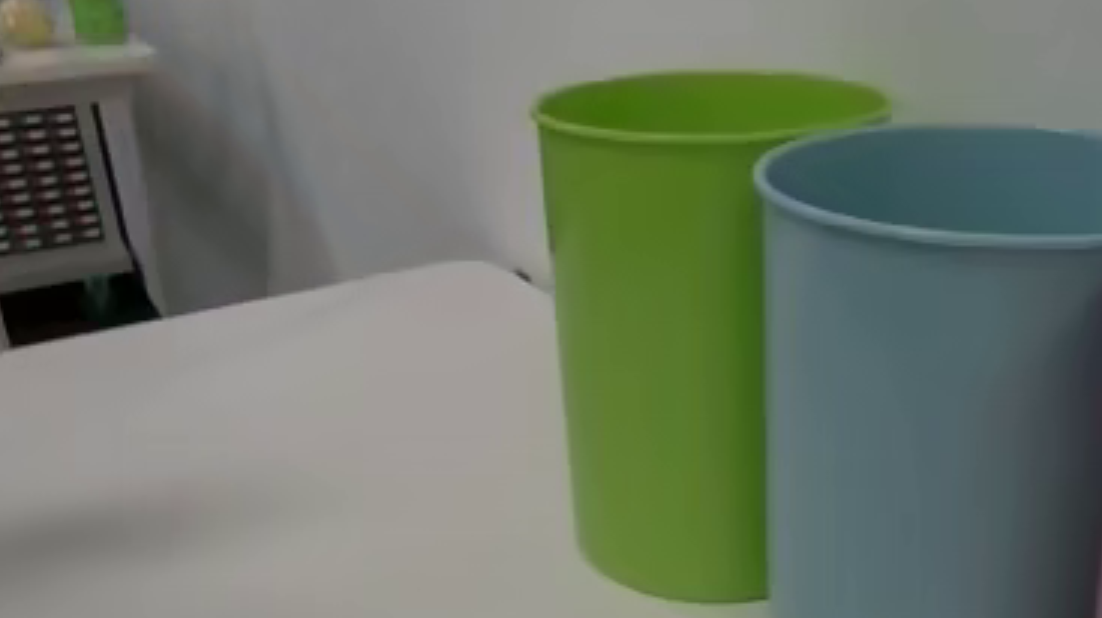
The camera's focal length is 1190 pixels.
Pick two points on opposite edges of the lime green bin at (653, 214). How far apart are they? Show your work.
Actual span ≈ 26.6 cm
Edge pixels: (711, 73), (711, 598)
Span in the image = 598 - 73 = 525 px
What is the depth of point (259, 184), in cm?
180.0
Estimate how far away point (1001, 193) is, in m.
0.474
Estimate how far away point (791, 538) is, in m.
0.434
